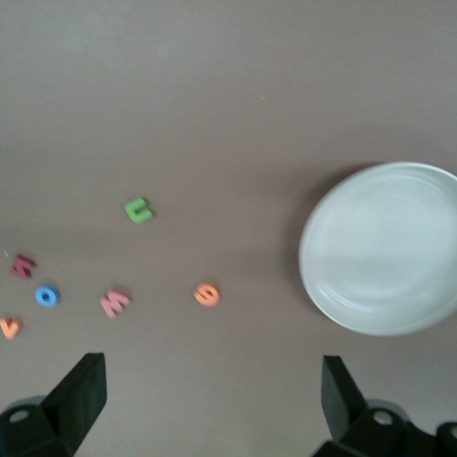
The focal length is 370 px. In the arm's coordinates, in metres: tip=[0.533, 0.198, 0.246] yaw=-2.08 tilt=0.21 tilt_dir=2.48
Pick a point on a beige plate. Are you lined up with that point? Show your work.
Beige plate: pixel (396, 248)
Where the gripper would land: (236, 211)
Offset right in the image ≈ 0.177 m
Offset up in the image ≈ -0.041 m
Image right, in the arm's axes = (cos(yaw), sin(yaw)) = (cos(-2.08), sin(-2.08)) = (-0.487, -0.873)
Image up, in the arm's axes = (-sin(yaw), cos(yaw)) = (0.873, -0.487)
Move = offset right × image right + offset up × image up = 0.177 × (-0.487, -0.873) + (-0.041) × (0.873, -0.487) = (-0.122, -0.135) m
Goal = tip + move = (0.533, 0.198) + (-0.122, -0.135) = (0.411, 0.063) m
Distance to move = √((-0.122)² + (-0.135)²) = 0.182 m
Lined up (within 0.02 m)? 0.182 ≥ 0.02, so no
